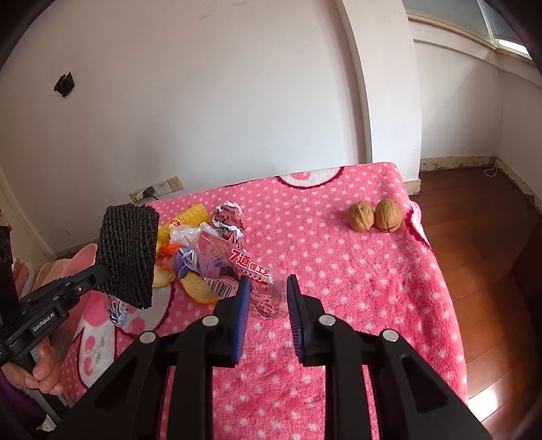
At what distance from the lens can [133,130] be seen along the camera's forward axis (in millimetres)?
837

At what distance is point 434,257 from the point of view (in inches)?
6.29

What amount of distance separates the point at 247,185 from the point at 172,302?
21.6 cm

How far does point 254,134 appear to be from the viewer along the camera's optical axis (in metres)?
0.879

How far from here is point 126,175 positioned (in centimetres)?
102.4

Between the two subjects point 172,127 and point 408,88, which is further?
point 172,127

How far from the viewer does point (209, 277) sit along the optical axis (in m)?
0.157

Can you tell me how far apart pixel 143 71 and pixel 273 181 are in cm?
93.8

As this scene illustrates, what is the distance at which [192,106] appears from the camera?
781mm

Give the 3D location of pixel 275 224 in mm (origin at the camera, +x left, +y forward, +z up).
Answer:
(-7, 272, 7)

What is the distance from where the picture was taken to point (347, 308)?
0.541 ft

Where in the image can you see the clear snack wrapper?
(237, 267)

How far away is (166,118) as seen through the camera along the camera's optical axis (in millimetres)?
812

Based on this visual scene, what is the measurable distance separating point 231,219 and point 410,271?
20.8 cm

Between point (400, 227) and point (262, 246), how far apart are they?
0.164 m

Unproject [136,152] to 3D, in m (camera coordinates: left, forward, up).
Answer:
(0.734, 0.926, 0.429)

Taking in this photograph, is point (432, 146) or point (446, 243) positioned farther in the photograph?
point (432, 146)

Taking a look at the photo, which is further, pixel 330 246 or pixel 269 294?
pixel 330 246
